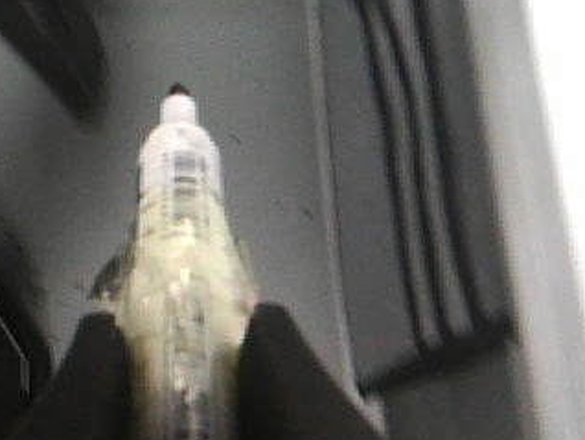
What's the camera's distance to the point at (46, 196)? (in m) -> 1.107 m
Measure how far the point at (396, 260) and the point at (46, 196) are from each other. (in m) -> 0.695 m
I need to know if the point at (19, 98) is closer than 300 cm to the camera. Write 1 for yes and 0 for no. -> 1
